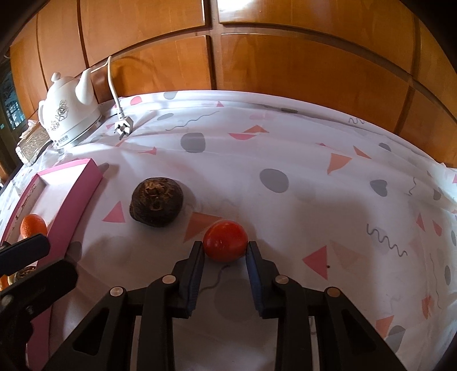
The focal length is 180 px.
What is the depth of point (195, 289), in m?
0.080
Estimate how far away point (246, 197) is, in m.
0.153
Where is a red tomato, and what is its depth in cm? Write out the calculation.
Location: (226, 239)
Edges: (203, 237), (246, 245)
Size in the image = sqrt((246 - 203)**2 + (245 - 237)**2) = 44 px
True size ~ 2.8 cm
Depth = focal length * true size / size in the image = 180 * 2.8 / 44 = 11.5 cm
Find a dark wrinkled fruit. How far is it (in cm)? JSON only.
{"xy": [156, 204], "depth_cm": 12.9}
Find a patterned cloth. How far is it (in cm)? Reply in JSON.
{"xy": [337, 200], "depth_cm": 14.6}
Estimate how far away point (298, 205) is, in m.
0.146
